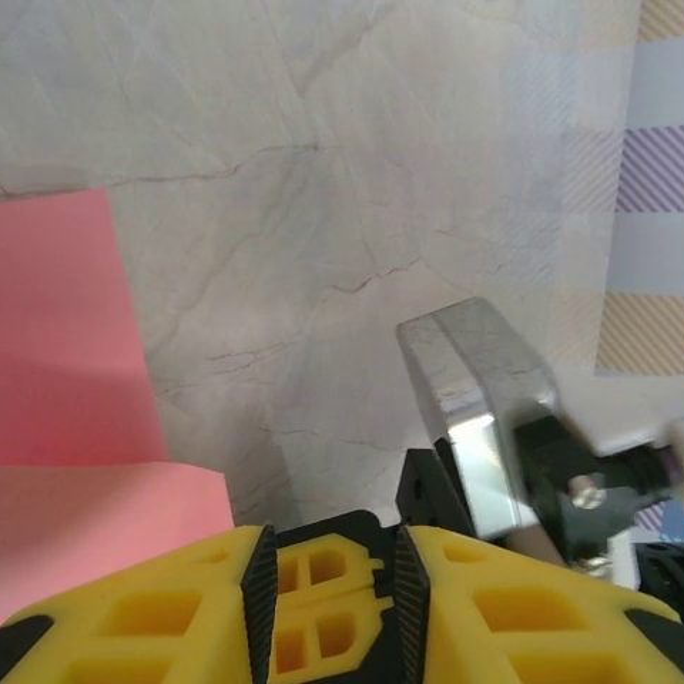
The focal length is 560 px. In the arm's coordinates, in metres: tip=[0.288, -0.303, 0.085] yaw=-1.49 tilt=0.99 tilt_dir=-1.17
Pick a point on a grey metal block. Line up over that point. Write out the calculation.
Grey metal block: at (475, 385)
Spot straight below the gripper: (99, 467)
Gap right in the picture ≈ 0.032 m
Gap up in the picture ≈ 0.023 m
Picture right, in the arm's axes = (cos(yaw), sin(yaw)) = (cos(-1.49), sin(-1.49)) = (0.081, -0.997)
Picture up, in the arm's axes = (-sin(yaw), cos(yaw)) = (0.997, 0.081)
Move = gap right × picture right + gap up × picture up = 0.032 × (0.081, -0.997) + 0.023 × (0.997, 0.081) = (0.026, -0.030) m
New position = tip + move = (0.288, -0.303) + (0.026, -0.030) = (0.314, -0.333) m
Length of the move = √(0.026² + (-0.030)²) = 0.040 m
Lined up to begin with (within 0.02 m)? 0.040 ≥ 0.02, so no
